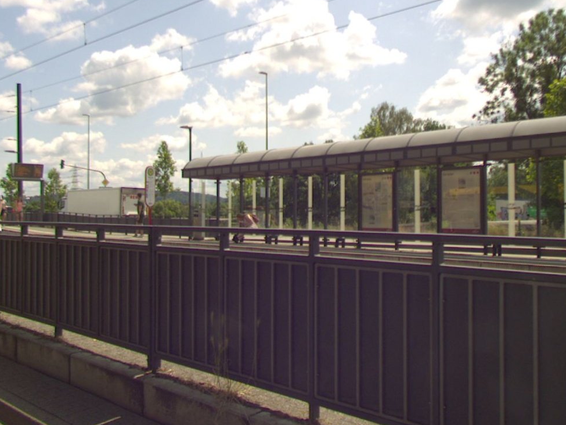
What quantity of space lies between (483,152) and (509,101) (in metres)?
36.0

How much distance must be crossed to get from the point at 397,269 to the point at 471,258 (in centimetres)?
173

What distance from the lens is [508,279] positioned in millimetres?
11734

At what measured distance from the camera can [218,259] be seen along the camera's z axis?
58.7 feet

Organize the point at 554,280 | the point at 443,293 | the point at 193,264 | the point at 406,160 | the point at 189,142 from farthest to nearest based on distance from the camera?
the point at 189,142 → the point at 193,264 → the point at 406,160 → the point at 554,280 → the point at 443,293

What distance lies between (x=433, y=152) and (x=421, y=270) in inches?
124

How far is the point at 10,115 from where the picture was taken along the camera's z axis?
34492 mm

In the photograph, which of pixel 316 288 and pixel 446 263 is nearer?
pixel 316 288

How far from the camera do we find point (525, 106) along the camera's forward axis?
44443 millimetres

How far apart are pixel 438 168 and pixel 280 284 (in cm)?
635

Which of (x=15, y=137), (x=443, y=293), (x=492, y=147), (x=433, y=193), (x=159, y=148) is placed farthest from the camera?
(x=159, y=148)

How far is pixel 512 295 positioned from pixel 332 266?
5074 millimetres

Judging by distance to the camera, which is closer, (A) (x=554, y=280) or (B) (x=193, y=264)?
(A) (x=554, y=280)

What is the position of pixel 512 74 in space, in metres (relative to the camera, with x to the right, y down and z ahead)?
(17.82, -10.44, 44.73)

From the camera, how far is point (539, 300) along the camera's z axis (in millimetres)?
10179

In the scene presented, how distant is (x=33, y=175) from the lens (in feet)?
108

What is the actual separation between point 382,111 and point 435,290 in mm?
60806

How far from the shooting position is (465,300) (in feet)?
32.3

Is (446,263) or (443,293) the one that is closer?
(443,293)

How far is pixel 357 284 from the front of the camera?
12850 mm

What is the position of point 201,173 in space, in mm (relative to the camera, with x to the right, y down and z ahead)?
(-2957, -1360, 20895)

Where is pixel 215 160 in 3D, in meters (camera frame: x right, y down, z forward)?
(-2.48, -1.86, 21.07)

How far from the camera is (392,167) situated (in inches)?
681
